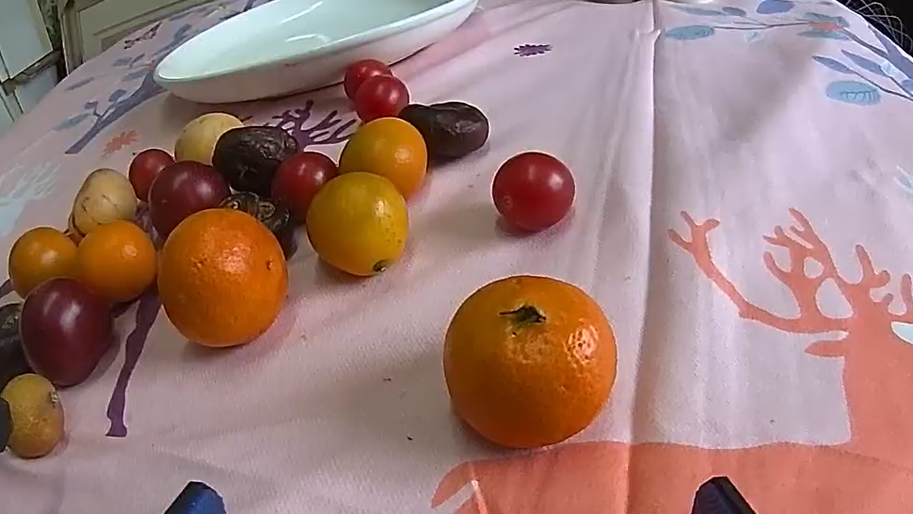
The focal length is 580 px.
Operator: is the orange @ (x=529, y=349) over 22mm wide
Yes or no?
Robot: yes
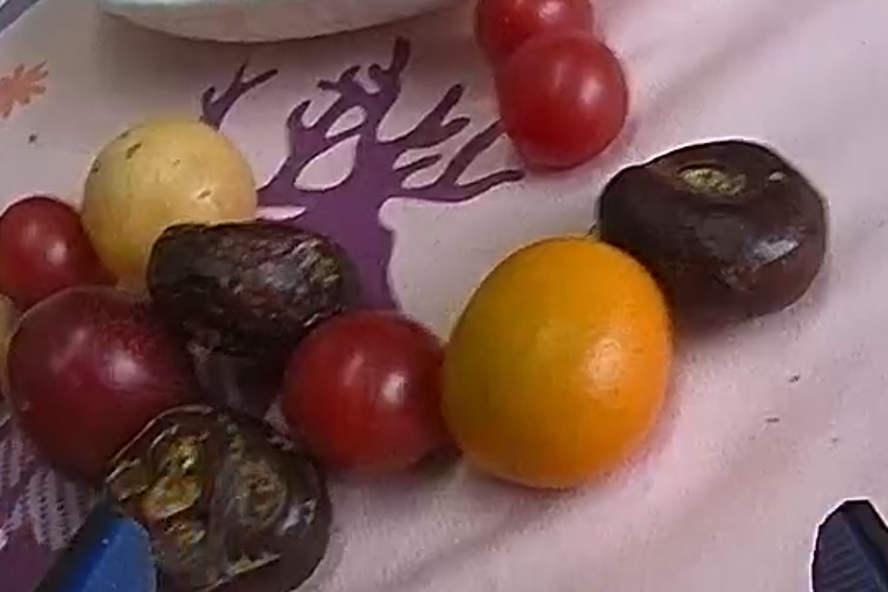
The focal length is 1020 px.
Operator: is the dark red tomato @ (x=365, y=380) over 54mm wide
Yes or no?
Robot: no
